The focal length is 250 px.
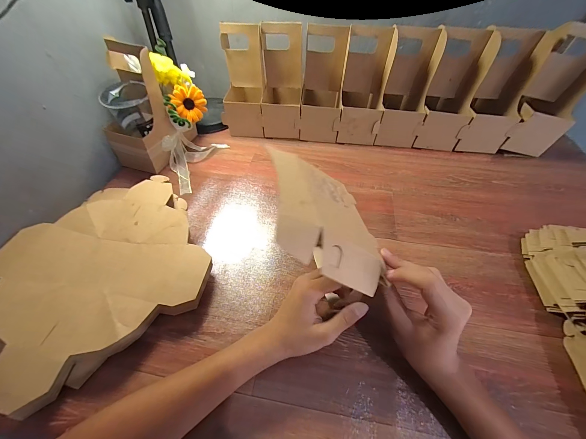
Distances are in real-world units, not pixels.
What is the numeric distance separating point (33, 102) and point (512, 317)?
2.573 feet

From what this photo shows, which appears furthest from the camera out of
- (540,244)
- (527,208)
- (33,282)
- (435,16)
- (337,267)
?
(435,16)

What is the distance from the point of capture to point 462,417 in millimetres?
248

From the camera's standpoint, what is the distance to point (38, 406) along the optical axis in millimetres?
282

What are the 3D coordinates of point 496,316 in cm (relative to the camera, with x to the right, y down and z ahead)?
(28.3, 13.5, 35.1)

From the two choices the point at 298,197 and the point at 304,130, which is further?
the point at 304,130

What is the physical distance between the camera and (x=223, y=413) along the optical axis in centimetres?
27.7

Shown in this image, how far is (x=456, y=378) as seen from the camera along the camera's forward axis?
0.817 ft

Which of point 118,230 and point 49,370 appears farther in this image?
point 118,230

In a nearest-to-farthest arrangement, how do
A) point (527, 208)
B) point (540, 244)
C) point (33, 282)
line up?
point (33, 282)
point (540, 244)
point (527, 208)

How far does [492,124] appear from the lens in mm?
554

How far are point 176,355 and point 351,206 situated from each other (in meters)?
0.299

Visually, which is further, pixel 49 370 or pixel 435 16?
pixel 435 16

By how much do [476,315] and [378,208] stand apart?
0.228 meters

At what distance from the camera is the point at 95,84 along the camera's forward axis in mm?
503

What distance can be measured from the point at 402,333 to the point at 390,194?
316mm

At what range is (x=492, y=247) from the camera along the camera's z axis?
0.426m

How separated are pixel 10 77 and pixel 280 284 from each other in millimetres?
490

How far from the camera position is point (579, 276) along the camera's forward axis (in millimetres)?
327

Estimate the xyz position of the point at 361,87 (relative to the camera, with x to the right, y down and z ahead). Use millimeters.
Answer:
(169, -325, 620)

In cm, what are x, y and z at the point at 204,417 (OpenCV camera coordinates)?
(-9.5, 21.4, 27.2)

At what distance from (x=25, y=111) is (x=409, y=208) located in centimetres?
65.9

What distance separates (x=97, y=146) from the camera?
1.708 feet
